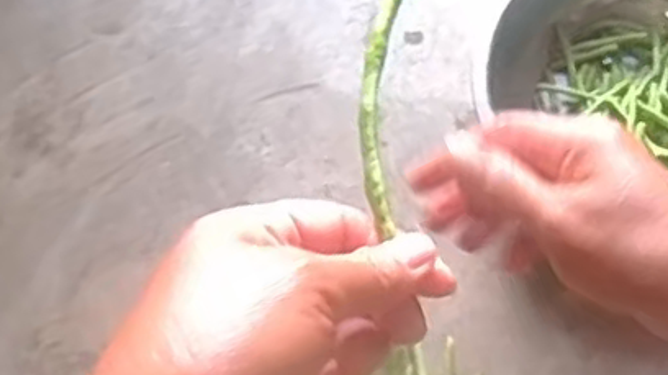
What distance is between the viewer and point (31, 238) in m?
0.793

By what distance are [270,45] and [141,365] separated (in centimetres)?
60.7

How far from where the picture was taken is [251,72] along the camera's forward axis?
0.828 meters

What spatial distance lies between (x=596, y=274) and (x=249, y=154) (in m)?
0.488

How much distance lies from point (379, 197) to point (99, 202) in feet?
1.684

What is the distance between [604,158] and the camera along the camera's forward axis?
1.169 feet

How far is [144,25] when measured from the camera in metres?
0.870

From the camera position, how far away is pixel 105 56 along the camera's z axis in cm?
86.2

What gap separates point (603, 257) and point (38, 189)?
576 mm

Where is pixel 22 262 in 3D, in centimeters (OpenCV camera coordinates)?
(-23.7, 5.9, 78.5)

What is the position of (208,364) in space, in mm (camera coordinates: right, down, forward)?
(-31, 45, 250)

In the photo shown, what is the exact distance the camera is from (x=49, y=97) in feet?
2.804

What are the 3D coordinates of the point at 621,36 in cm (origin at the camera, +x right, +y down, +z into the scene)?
(23.6, -12.5, 77.9)

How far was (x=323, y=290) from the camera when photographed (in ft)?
0.903

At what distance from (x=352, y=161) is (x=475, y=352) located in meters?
0.186

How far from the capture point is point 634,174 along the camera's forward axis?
13.84 inches

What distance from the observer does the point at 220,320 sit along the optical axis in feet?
0.853

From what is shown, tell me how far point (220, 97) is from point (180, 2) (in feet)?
0.336
